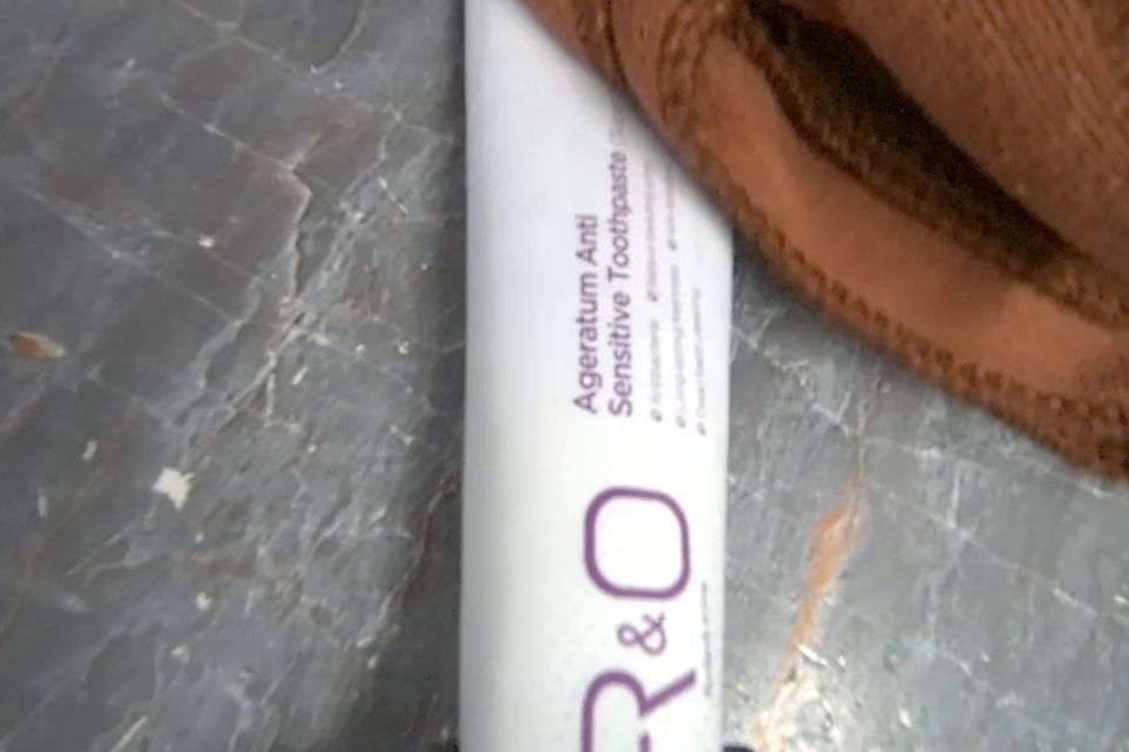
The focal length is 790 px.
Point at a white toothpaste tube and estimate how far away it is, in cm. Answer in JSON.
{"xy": [593, 415], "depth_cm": 9.4}
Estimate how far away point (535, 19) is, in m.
0.119
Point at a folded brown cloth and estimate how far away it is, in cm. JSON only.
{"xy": [973, 73], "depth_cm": 10.0}
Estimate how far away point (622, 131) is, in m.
0.111
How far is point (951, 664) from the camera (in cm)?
12.1
